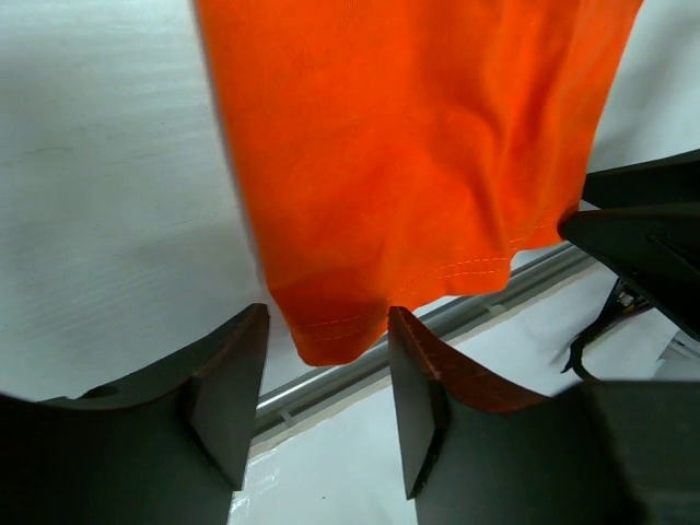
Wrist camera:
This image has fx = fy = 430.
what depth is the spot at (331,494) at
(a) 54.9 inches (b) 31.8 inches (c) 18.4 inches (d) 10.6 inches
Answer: (d)
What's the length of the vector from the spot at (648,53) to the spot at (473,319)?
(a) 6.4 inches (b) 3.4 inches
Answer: (a)
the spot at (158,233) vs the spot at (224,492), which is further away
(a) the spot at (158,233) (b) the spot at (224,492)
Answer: (a)
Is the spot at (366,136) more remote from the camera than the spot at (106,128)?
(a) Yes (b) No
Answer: (a)
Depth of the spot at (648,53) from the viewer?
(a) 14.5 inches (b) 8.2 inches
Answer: (b)
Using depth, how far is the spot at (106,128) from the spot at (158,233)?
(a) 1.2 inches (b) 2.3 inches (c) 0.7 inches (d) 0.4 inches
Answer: (a)
